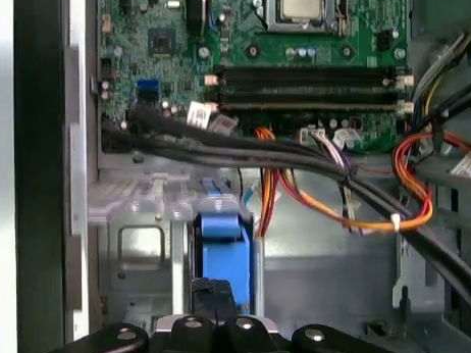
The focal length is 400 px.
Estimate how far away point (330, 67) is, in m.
0.312
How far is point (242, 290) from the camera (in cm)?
17.7
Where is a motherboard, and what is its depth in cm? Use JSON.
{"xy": [254, 3], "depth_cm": 31.3}
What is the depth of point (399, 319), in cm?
33.7
